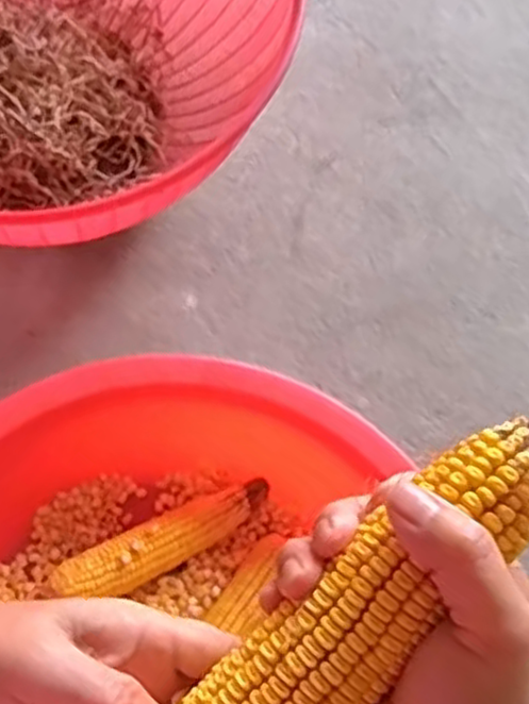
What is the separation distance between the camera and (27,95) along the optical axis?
0.898 meters

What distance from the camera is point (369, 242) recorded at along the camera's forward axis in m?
0.954

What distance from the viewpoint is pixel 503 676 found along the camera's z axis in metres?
0.233

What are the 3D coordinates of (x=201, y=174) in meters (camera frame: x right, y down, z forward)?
(-0.068, -0.180, 0.796)

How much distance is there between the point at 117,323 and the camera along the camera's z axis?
872 mm

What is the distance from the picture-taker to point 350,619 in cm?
25.2

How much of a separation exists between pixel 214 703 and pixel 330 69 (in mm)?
977

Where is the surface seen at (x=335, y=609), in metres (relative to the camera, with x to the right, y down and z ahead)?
(0.023, 0.088, 0.255)

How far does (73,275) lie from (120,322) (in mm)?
82

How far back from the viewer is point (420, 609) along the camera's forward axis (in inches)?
9.95

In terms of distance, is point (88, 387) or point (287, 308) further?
point (287, 308)

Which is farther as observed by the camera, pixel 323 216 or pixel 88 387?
pixel 323 216

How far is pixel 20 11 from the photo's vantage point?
3.213ft

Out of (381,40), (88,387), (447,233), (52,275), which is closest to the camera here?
(88,387)

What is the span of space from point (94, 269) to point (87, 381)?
27.1 centimetres

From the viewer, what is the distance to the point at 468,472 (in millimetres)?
264

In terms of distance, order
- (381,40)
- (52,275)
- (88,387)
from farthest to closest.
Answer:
(381,40), (52,275), (88,387)

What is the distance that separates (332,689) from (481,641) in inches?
2.01

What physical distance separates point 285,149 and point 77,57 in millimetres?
285

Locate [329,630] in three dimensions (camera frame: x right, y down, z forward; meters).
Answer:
(0.021, 0.094, 0.253)

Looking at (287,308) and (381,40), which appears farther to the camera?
(381,40)

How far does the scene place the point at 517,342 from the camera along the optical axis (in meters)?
0.918

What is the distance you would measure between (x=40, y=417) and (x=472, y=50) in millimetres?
827
